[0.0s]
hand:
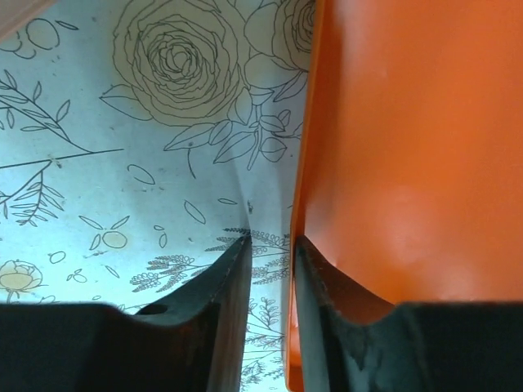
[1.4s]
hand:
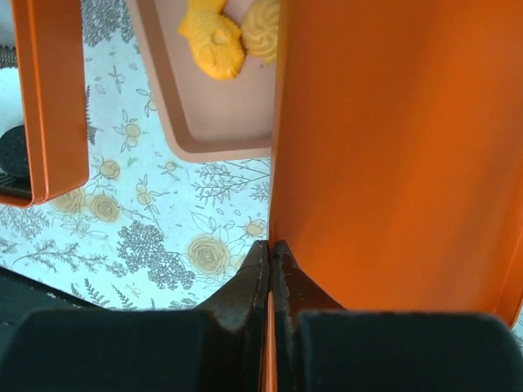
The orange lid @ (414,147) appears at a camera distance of 168 mm.
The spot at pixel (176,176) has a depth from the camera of 308 mm.
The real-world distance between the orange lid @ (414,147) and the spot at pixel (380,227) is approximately 42 mm.
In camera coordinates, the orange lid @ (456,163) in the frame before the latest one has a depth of 136 mm.
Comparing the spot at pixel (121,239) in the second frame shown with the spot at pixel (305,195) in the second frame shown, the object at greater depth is the spot at pixel (121,239) in the second frame shown.
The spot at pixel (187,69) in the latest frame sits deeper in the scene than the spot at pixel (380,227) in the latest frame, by 83 mm.
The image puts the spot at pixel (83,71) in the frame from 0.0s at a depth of 106 mm.
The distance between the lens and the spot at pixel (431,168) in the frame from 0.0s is 136 mm.
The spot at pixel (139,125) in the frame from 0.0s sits 117 mm from the camera.
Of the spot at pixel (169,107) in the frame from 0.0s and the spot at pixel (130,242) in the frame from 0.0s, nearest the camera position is the spot at pixel (169,107) in the frame from 0.0s.
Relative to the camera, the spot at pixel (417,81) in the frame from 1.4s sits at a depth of 158 mm.
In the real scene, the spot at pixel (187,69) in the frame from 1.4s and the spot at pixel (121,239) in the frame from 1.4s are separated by 176 mm, point to point.
